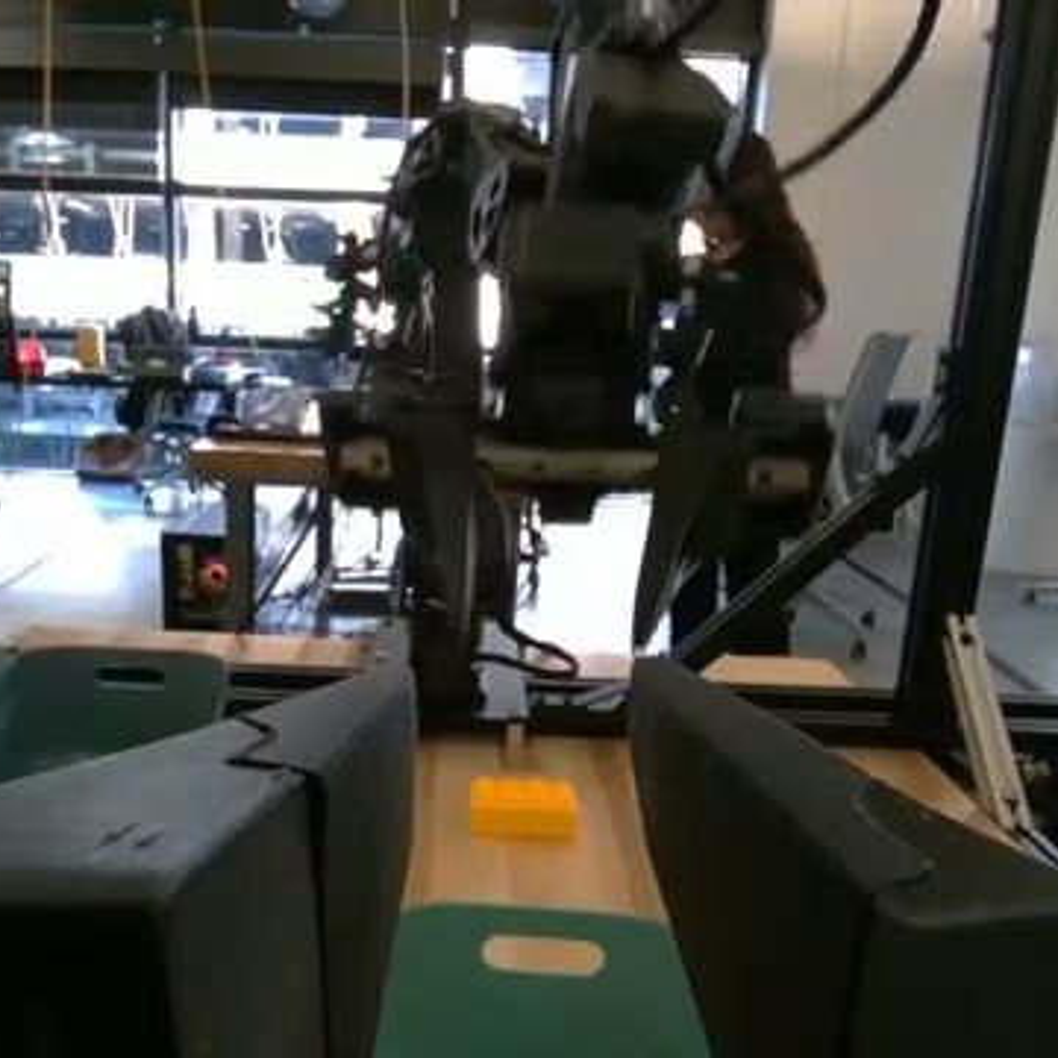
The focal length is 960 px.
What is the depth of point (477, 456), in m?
0.343
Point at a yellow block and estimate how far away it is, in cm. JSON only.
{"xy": [518, 806], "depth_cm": 59.1}
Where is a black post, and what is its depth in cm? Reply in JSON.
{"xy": [956, 542], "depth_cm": 67.5}
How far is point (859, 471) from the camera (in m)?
3.249
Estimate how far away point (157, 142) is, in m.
4.035
